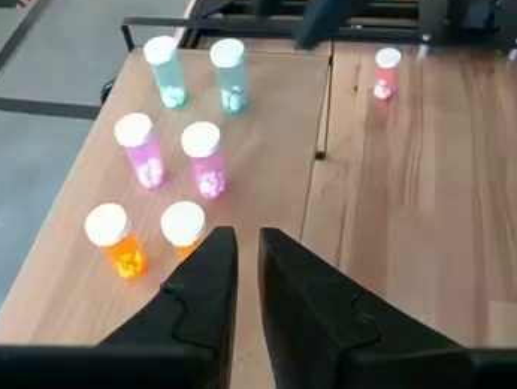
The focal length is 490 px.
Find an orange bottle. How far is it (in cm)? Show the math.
Location: (109, 232)
Edges: (100, 248), (133, 234)
Apparent span = √((133 - 100)² + (248 - 234)²) = 36 px
Actual span ≈ 2.1 cm
Distance from the camera = focal length · actual span / apparent span = 490 · 2.1 / 36 = 28.6 cm
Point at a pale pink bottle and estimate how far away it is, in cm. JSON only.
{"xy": [202, 133], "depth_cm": 32.6}
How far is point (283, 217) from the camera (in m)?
0.345
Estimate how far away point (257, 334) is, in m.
0.299
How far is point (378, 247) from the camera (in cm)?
47.7
